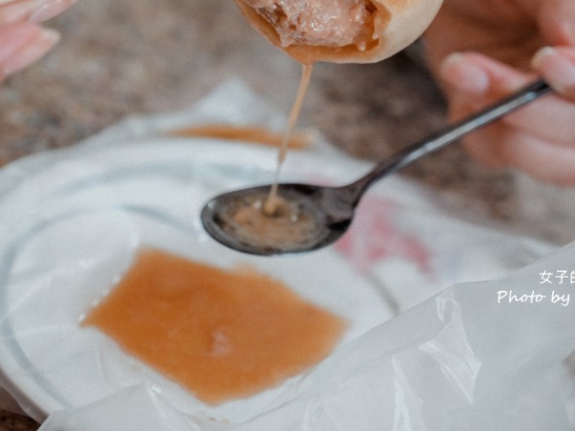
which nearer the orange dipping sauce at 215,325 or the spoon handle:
orange dipping sauce
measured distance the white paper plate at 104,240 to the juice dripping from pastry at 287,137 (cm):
6.1
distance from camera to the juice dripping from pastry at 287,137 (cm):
37.0
